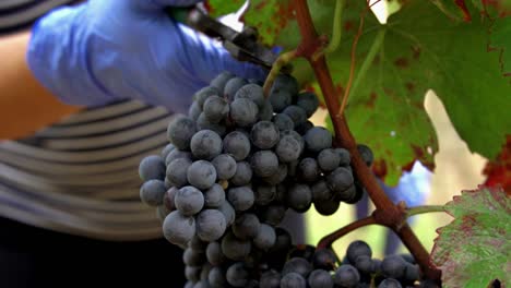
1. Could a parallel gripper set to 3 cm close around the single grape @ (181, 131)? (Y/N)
Y
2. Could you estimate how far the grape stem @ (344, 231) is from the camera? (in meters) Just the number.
0.438
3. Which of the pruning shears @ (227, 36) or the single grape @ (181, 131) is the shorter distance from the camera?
single grape
